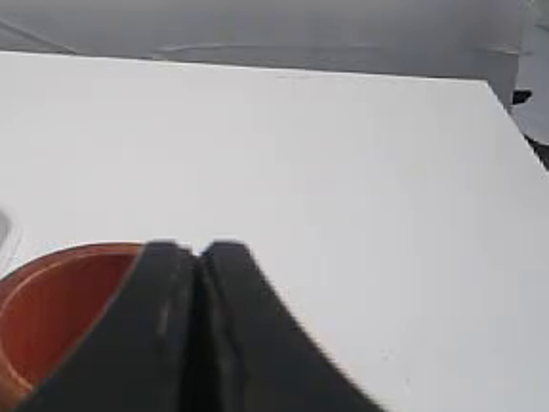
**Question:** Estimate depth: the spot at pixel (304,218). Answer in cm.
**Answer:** around 54.2 cm

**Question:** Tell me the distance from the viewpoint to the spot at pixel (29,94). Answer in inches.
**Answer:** around 25.0 in

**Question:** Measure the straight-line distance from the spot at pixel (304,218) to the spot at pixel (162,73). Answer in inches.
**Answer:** around 8.1 in

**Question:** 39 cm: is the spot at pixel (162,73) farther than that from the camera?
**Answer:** yes

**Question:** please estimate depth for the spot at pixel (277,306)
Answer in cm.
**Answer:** around 10.1 cm

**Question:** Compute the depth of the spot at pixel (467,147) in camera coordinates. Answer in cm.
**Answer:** around 64.4 cm

